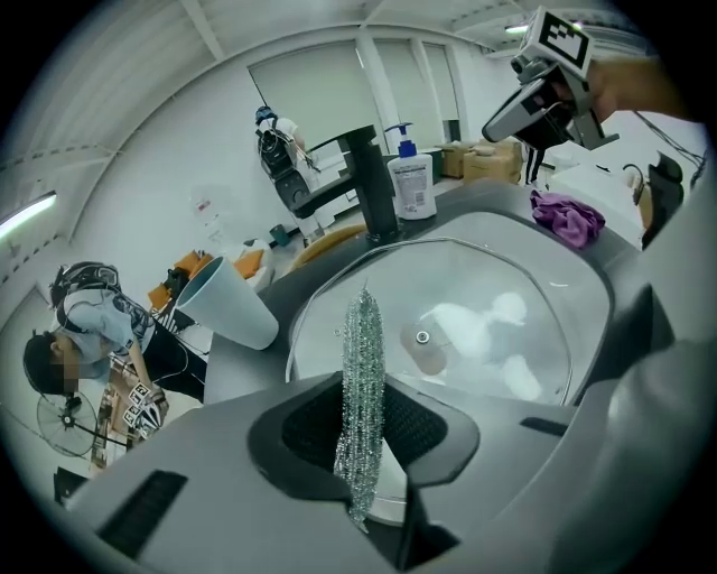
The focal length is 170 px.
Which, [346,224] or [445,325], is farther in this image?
[346,224]

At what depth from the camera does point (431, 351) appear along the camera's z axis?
162mm

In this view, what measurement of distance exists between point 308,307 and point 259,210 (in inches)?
100.80

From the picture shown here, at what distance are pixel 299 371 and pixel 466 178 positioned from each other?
2888 mm

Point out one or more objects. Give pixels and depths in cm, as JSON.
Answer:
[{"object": "black faucet", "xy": [364, 179], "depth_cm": 22.0}, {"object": "steel wool", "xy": [362, 381], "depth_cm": 7.6}, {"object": "lid", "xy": [493, 325], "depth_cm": 15.1}]

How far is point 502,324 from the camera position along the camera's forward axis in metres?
0.147

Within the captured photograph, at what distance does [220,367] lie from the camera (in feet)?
0.727

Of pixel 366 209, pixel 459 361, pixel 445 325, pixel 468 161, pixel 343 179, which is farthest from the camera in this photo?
pixel 468 161

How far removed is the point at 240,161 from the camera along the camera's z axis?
5.299 ft

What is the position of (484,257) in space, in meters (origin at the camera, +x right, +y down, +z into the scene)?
(0.179, -0.046, 0.208)

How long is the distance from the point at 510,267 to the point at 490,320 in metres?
0.092

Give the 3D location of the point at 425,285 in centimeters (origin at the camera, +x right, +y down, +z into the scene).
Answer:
(8.7, -0.5, 21.4)

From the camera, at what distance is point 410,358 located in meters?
0.165

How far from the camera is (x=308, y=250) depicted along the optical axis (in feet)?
1.709

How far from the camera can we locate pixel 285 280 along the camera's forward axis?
12.41 inches

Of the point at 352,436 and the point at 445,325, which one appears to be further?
the point at 445,325

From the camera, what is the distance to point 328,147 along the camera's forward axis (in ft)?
6.611

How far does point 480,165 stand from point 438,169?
0.709m
